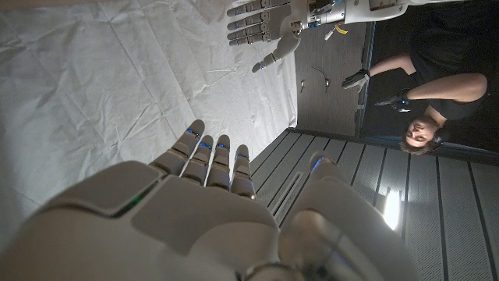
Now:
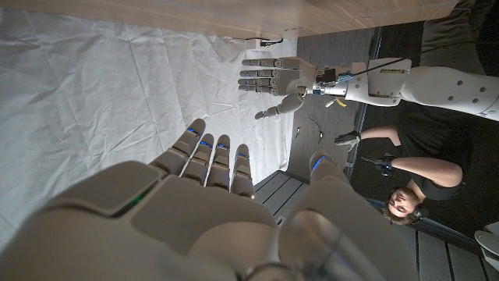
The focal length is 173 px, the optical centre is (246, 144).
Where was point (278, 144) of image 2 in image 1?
[284, 100]
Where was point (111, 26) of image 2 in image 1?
[86, 9]
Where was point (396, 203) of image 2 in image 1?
[414, 134]
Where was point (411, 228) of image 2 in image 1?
[431, 156]
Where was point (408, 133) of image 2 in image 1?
[423, 54]
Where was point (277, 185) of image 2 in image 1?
[289, 146]
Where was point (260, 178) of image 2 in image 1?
[271, 139]
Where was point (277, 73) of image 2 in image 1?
[267, 15]
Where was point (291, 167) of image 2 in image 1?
[300, 123]
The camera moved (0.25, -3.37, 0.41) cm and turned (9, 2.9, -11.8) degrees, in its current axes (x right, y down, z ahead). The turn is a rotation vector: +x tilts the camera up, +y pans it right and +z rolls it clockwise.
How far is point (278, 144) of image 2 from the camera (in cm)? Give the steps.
In image 1: (284, 100)
Lens distortion: small
Corrected for the turn = (284, 100) rotated by (-9, -2.9, 11.8) degrees = (279, 136)
Disparity in y = 136 − 144 = -8 px, too small to triangulate
Depth by eye ≈ 128.6 cm
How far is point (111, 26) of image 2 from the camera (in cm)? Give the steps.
In image 1: (86, 9)
Lens distortion: small, but non-square pixels can throw off triangulation
Depth by eye ≈ 50.7 cm
